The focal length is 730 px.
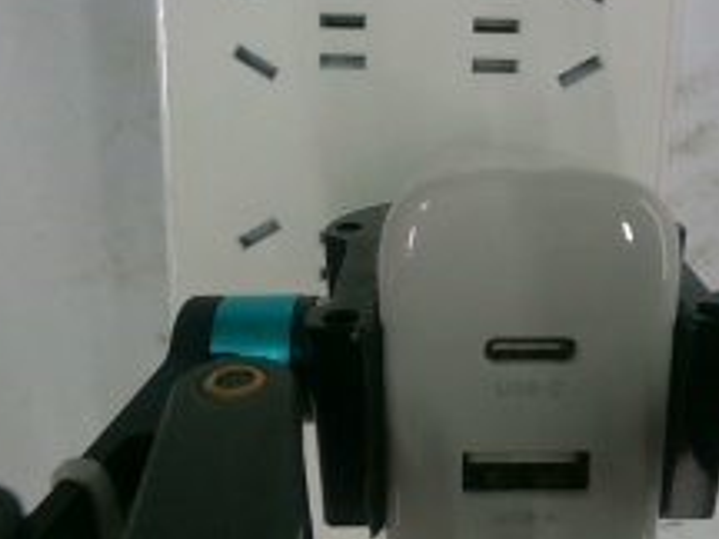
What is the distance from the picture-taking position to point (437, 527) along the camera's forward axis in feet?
0.291

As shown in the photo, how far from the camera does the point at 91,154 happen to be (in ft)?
0.521

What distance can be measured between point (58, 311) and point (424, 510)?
0.107m

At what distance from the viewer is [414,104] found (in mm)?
123

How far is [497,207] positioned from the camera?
8.1 centimetres

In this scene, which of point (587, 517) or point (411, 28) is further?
point (411, 28)

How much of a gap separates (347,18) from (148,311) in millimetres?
78

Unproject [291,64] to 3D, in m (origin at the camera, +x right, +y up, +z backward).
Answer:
(-0.011, 0.034, -0.124)

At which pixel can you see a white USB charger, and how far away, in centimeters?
[534,291], 8.1 centimeters

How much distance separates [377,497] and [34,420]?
10.8 cm

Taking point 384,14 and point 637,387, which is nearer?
point 637,387

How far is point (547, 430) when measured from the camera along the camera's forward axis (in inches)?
3.28

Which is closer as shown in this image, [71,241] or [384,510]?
[384,510]

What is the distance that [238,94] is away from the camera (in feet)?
0.411

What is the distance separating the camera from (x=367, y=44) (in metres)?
0.122

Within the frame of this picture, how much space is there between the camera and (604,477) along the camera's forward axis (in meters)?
0.084

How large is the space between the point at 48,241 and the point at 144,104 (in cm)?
3.6

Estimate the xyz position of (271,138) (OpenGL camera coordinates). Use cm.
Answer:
(-1.4, 2.2, -12.6)
